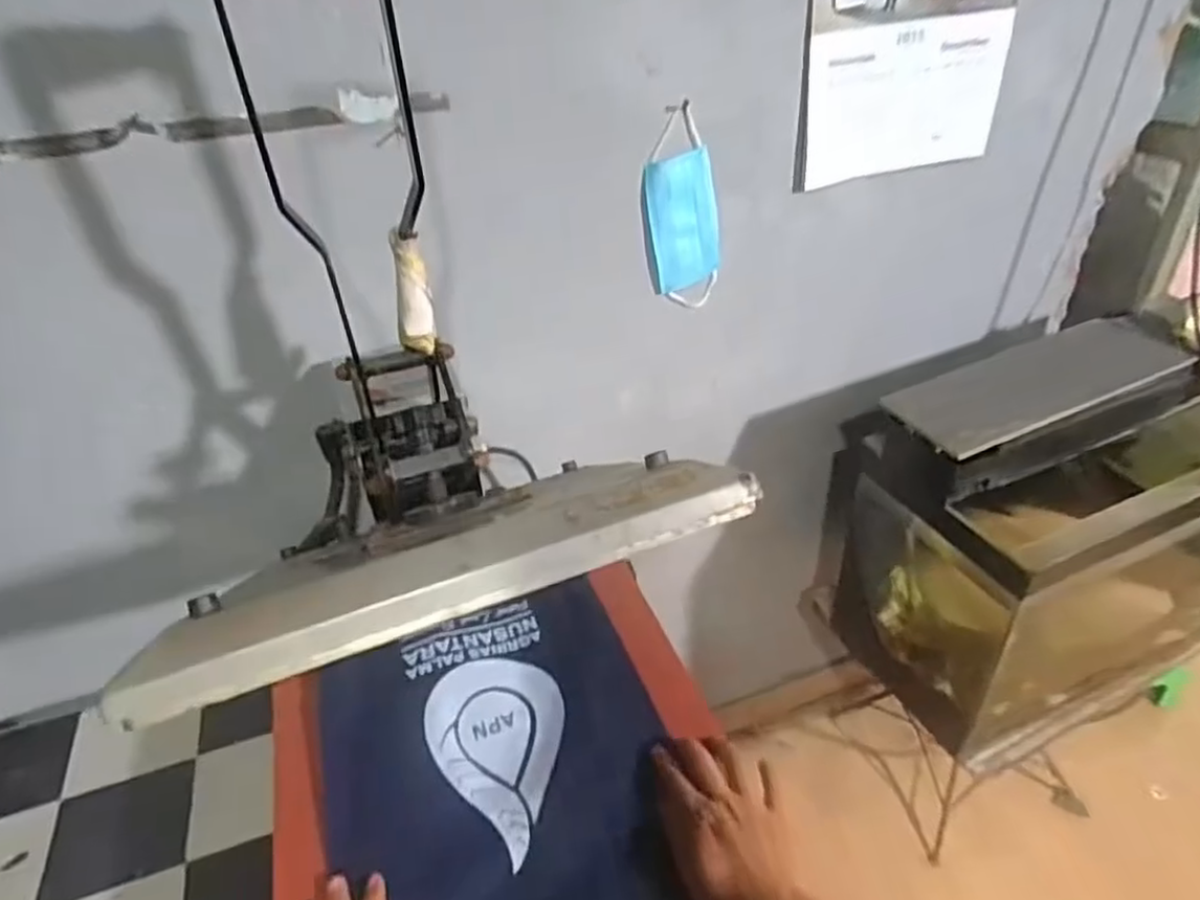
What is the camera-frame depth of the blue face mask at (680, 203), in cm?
93.6
